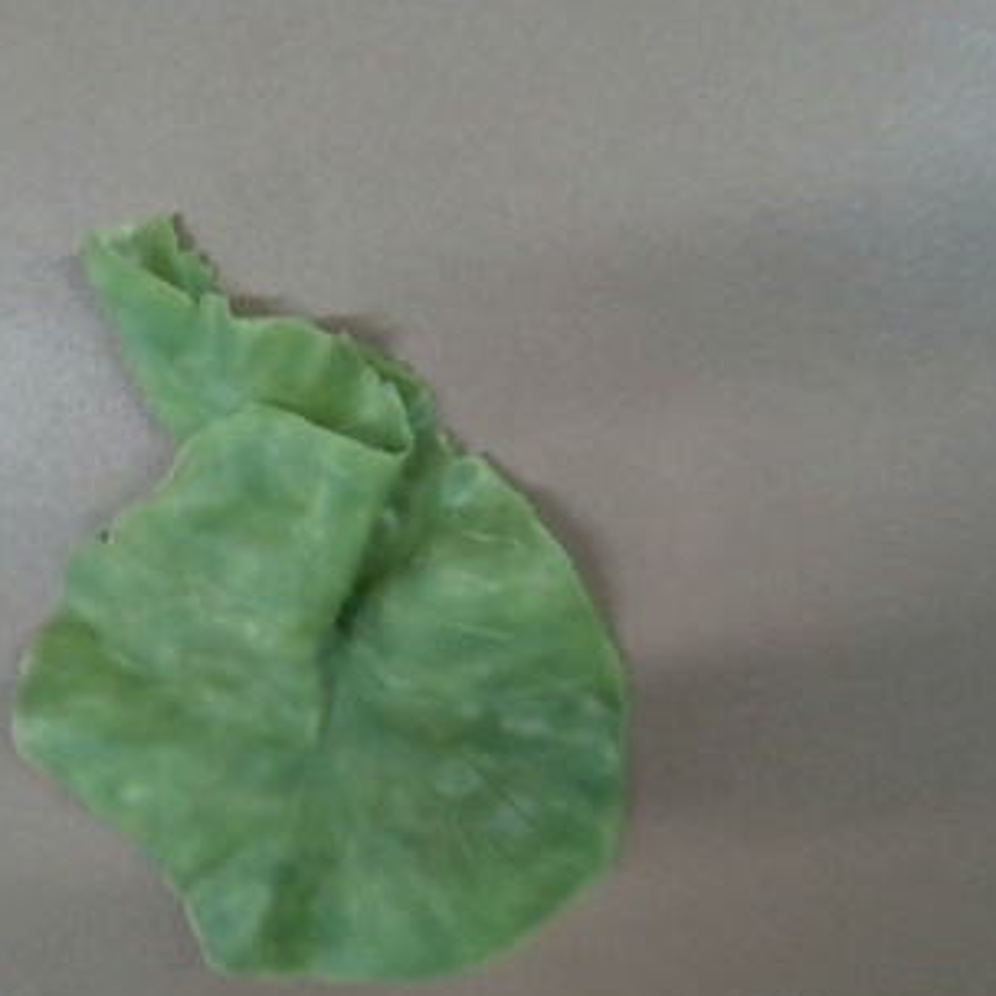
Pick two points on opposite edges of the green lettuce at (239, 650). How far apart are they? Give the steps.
True size ≈ 9.3 cm
Edges: (79, 796), (458, 453)
Apparent size = √((458 − 79)² + (796 − 453)²) = 511 px
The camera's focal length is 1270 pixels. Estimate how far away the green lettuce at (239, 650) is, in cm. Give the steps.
Distance = focal length × true size ÷ apparent size = 1270 × 9.3 ÷ 511 = 23.1 cm
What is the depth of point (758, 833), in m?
0.246
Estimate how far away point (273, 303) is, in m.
0.230
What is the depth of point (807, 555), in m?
0.237
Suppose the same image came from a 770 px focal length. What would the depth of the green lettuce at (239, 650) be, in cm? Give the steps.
Distance = focal length × true size ÷ apparent size = 770 × 9.3 ÷ 511 = 14.0 cm
